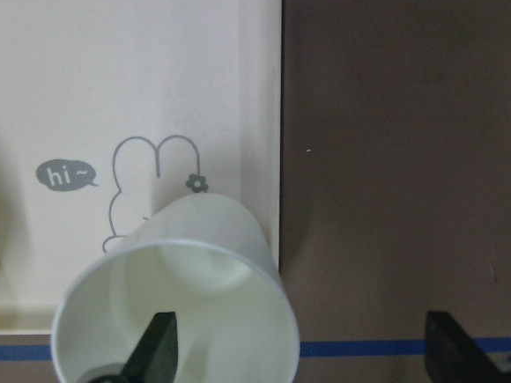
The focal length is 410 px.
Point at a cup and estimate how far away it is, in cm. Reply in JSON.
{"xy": [197, 261], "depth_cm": 21.4}
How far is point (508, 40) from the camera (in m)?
0.194
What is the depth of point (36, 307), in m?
0.216
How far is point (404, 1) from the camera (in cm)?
18.8
